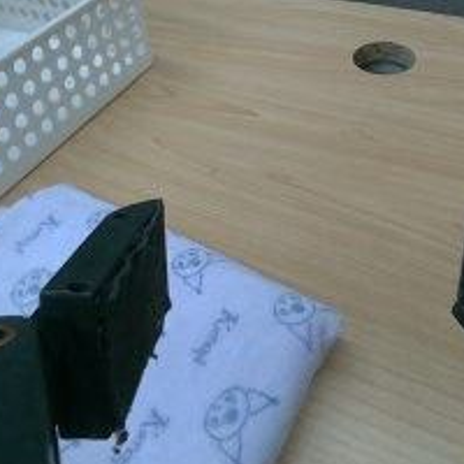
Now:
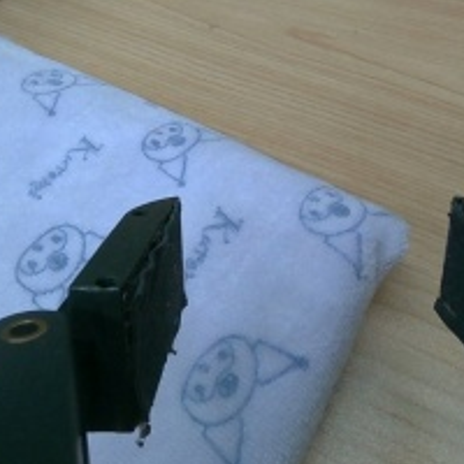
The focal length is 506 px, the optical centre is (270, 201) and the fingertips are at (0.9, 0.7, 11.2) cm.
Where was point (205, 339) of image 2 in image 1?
[217, 390]
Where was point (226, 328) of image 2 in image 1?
[230, 383]
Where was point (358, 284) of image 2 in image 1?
[309, 354]
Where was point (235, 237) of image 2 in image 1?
[234, 327]
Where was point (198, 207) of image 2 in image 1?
[211, 307]
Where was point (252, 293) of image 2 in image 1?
[245, 361]
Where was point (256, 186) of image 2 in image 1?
[246, 293]
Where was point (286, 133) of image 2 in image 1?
[267, 252]
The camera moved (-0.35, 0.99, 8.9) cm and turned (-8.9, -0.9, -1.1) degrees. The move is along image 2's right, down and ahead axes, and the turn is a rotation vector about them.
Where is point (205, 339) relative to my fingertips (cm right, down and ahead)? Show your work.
In image 1: (217, 390)
Lens distortion: small
With the camera's turn undone = (217, 390) rotated by (8.9, 0.9, 1.1) degrees = (224, 304)
Disparity in y = 304 − 339 = -35 px
Pixels from centre = 304 − 201 = 103 px
Depth = (focal length × move down − pixels from centre × move ahead) / disparity = (506 × 0.99 − 103 × 8.9) / (-35) = (500.94 − 916.7) / (-35) = -415.76 / (-35) = 11.9 cm
Right of the camera = (x − centre x) × depth / focal length = (205 − 270) × 11.9 / 506 = -1.5 cm
Down from the camera = (y − centre y) × depth / focal length = (339 − 201) × 11.9 / 506 = 3.2 cm
From the fingertips = (right, down, depth) − fingertips = (-1.5, 3.2, 11.9) − (0.9, 0.7, 11.2) = (-2.4, 2.5, 0.7) cm
Is that point where the fingertips would close? no
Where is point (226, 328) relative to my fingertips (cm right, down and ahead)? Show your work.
In image 1: (230, 383)
Lens distortion: small
With the camera's turn undone = (230, 383) rotated by (8.9, 0.9, 1.1) degrees = (237, 297)
Disparity in y = 297 − 328 = -31 px
Pixels from centre = 297 − 201 = 96 px
Depth = (focal length × move down − pixels from centre × move ahead) / disparity = (506 × 0.99 − 96 × 8.9) / (-31) = (500.94 − 854.4) / (-31) = -353.46 / (-31) = 11.4 cm
Right of the camera = (x − centre x) × depth / focal length = (226 − 270) × 11.4 / 506 = -1.0 cm
Down from the camera = (y − centre y) × depth / focal length = (328 − 201) × 11.4 / 506 = 2.9 cm
From the fingertips = (right, down, depth) − fingertips = (-1.0, 2.9, 11.4) − (0.9, 0.7, 11.2) = (-1.9, 2.2, 0.2) cm
Is that point where the fingertips would close? no
